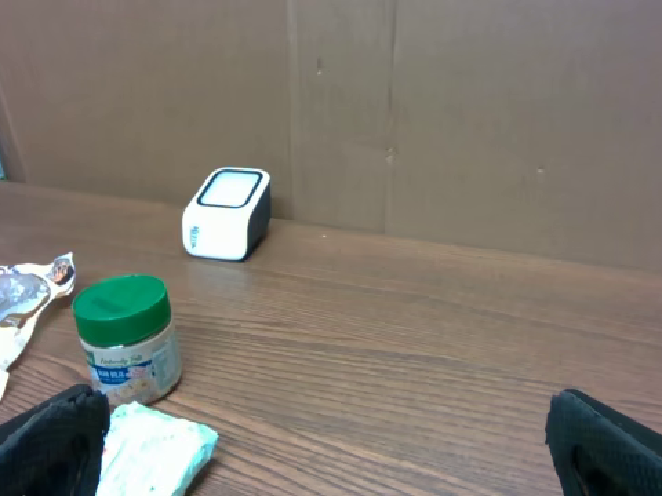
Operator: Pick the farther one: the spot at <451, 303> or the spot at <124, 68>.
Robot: spot at <124, 68>
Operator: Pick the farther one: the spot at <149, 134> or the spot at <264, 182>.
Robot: spot at <149, 134>
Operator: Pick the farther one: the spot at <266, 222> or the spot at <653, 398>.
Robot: spot at <266, 222>
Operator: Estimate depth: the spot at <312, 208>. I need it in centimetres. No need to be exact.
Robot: 69
